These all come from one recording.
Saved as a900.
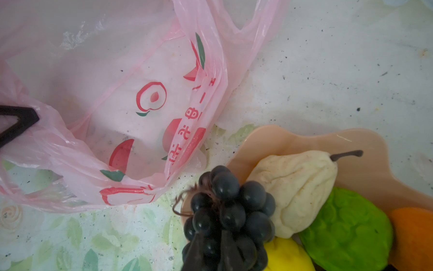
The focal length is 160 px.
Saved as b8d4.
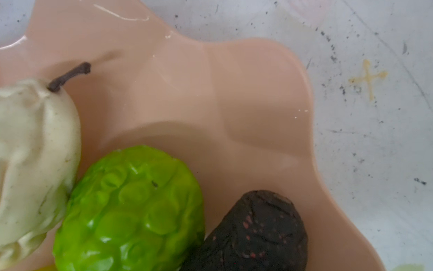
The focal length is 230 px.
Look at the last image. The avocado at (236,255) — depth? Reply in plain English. It's roughly 8.9 centimetres from the lens.
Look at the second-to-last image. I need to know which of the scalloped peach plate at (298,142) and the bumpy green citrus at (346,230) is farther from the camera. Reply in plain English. The scalloped peach plate, by depth.
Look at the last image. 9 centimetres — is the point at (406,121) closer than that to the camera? no
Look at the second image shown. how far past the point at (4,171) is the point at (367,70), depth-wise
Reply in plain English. Around 6.6 centimetres deeper.
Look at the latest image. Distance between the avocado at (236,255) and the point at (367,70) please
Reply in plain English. Roughly 15.0 centimetres in a straight line.
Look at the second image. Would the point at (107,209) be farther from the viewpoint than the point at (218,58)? no
